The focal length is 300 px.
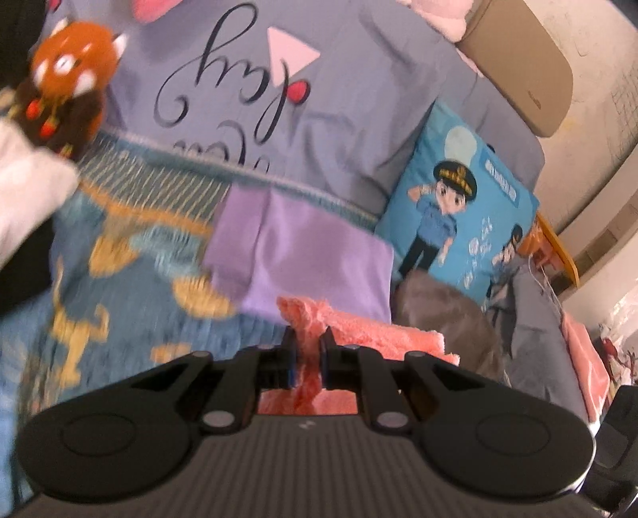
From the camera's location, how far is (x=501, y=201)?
0.53 m

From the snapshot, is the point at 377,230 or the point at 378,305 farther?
the point at 377,230

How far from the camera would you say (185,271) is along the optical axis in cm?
36.6

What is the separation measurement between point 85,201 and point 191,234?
0.585ft

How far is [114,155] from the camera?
427 mm

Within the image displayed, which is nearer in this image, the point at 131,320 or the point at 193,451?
the point at 193,451

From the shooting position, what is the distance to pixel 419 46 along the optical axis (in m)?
0.41

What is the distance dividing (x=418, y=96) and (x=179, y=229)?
0.47m

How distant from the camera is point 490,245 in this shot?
53.4 centimetres

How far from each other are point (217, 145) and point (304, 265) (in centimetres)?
26.3

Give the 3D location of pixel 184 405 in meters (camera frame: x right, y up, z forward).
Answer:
(-0.031, -0.037, 0.065)

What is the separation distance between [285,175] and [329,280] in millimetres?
221

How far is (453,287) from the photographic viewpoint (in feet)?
1.73

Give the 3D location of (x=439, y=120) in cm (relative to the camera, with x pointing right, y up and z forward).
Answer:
(25.0, 26.5, 47.5)

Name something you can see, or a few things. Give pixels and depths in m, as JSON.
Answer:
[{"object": "towel", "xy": [371, 333], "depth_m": 0.157}, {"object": "blue quilted bedspread", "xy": [132, 287], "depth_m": 0.321}]

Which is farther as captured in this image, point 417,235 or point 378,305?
point 417,235

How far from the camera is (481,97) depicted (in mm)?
470

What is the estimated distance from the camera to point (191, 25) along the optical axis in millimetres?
350
